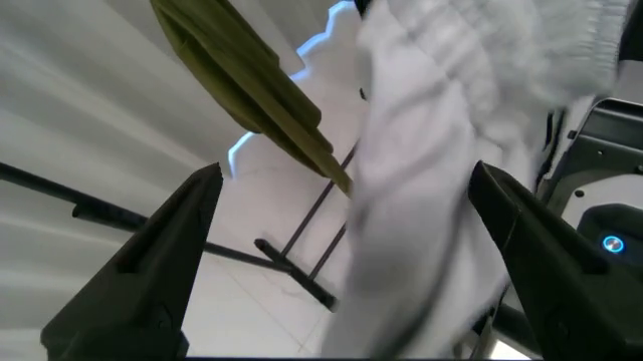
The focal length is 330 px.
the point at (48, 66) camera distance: 2.9 feet
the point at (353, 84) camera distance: 4.6 feet
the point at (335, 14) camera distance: 5.3 feet
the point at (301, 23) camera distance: 4.9 feet
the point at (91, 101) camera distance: 3.3 feet
